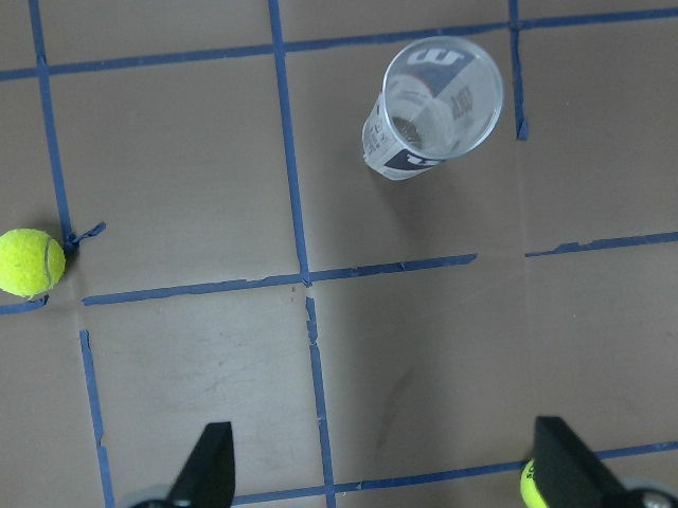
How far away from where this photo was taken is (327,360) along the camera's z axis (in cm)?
52.9

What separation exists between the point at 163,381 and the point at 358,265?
0.243 metres

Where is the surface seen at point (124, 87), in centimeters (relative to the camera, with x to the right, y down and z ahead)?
(-22.2, -16.8, 49.6)

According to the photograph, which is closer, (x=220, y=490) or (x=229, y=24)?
(x=220, y=490)

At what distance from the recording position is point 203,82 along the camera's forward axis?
0.498 metres

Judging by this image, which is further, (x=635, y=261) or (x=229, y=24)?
(x=635, y=261)

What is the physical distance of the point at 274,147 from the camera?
0.507m

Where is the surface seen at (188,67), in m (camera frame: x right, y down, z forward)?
(-0.158, -0.189, 0.497)

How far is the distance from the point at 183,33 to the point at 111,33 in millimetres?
72

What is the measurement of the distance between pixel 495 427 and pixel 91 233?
1.576 ft

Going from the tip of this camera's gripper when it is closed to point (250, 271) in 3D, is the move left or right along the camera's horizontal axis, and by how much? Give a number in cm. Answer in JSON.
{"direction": "left", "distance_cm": 11.0}

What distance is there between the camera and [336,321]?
52.6 cm

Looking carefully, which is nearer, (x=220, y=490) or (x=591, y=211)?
(x=220, y=490)

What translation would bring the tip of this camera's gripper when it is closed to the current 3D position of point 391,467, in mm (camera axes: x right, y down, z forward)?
(41, 179, 382)

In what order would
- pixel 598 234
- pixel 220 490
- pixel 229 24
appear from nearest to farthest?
pixel 220 490 → pixel 229 24 → pixel 598 234

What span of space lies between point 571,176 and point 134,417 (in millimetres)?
535

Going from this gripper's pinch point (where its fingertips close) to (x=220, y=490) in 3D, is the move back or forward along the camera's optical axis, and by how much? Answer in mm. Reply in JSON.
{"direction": "back", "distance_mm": 29}

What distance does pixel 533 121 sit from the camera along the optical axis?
515 mm

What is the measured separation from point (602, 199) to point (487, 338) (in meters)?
0.193

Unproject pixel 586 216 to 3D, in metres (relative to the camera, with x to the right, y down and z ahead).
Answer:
(0.261, -0.039, 0.526)

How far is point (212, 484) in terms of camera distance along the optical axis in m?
0.124

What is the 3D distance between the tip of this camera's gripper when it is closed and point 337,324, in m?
0.367

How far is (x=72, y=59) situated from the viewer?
49.1 centimetres

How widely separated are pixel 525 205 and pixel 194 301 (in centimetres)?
36.6

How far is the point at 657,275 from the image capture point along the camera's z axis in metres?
0.535

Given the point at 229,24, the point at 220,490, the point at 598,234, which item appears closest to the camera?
the point at 220,490

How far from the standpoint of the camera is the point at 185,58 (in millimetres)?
496
